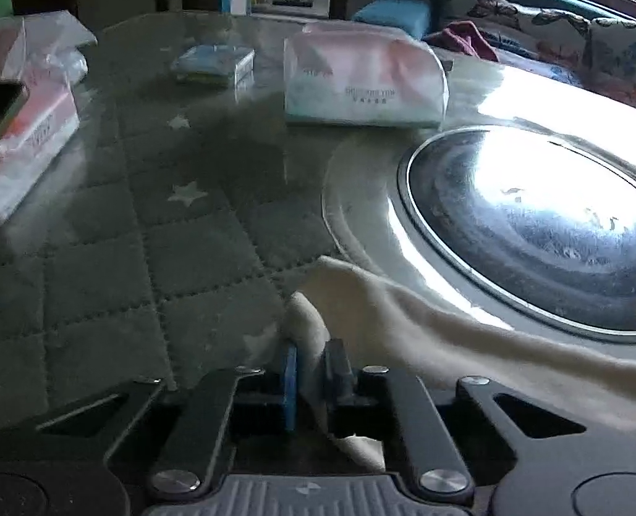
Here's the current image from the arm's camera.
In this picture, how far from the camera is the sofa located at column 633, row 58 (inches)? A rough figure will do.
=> Its depth is about 54 in.
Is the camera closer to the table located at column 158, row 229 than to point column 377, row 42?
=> Yes.
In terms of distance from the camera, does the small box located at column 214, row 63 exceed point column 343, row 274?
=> Yes.
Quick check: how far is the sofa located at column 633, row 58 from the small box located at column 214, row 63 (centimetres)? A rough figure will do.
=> 179 cm
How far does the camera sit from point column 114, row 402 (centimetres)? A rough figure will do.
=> About 9 cm.
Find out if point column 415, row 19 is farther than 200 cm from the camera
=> No.
